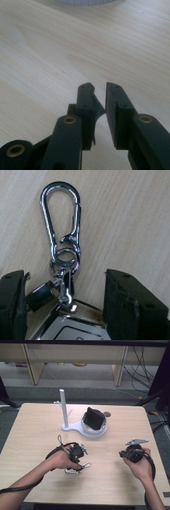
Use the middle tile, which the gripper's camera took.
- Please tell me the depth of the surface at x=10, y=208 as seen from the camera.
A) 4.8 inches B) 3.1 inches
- A
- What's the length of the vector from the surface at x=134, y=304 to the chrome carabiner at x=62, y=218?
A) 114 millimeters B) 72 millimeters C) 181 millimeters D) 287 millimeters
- B
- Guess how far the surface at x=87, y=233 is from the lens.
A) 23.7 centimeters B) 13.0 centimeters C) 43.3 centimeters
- B
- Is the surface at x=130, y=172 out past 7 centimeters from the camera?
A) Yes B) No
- A
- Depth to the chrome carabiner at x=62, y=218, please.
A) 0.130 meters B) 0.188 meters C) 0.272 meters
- A
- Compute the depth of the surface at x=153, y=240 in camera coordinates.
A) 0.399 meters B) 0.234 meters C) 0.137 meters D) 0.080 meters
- C
